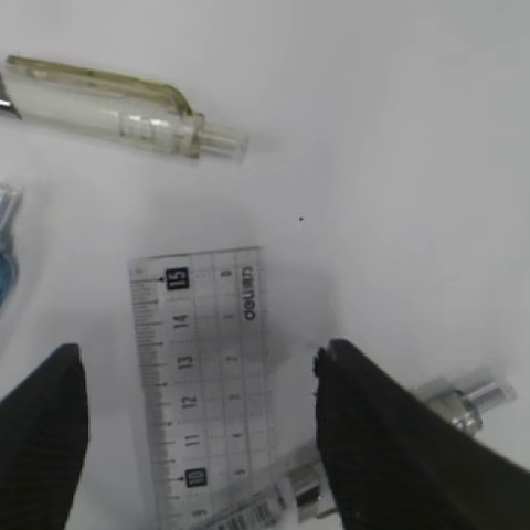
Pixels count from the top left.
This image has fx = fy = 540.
If the camera photo were rotated 360 degrees, which side of the grey pen at x=451, y=401 would the beige pen at x=104, y=105 appear on: right or left?
left
Using screen coordinates where y increases downward, is the dy needed to move a cursor from the beige pen at x=104, y=105 to the grey pen at x=451, y=401 positive or negative?
positive
Suppose the grey pen at x=451, y=401 was accidentally set down in the beige pen at x=104, y=105's spot. To return it, should it go right or left in this view?
right
If a level laser beam moves downward across the image from its top, which of the grey pen at x=451, y=401 or the beige pen at x=104, y=105 does it cross first?
the beige pen
